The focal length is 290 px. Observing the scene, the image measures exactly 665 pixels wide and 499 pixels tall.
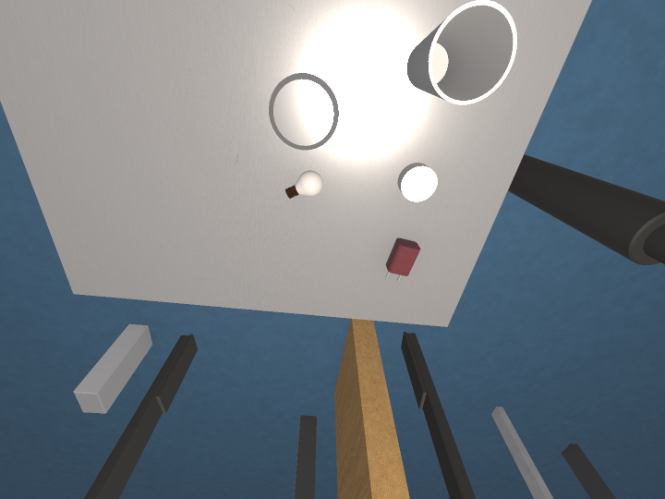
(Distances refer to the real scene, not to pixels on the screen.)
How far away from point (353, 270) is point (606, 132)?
134.5 cm

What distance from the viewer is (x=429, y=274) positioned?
1.481 ft

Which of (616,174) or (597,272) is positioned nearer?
(616,174)

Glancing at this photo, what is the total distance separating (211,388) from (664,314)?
2699 millimetres

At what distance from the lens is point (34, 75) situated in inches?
12.29

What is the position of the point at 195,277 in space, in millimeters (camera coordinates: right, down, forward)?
(-212, 43, 445)

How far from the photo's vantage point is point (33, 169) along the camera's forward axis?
1.184 feet

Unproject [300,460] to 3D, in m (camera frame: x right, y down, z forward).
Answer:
(-0.195, 1.290, 1.762)

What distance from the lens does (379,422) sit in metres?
1.073

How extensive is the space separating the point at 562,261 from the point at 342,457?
57.10 inches

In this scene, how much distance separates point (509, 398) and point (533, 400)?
0.177m

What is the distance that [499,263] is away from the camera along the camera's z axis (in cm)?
142.5

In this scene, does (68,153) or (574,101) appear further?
(574,101)

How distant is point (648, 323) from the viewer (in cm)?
164.6

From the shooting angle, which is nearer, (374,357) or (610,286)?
(374,357)

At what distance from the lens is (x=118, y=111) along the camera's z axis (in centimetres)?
33.1

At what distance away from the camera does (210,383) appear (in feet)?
5.987
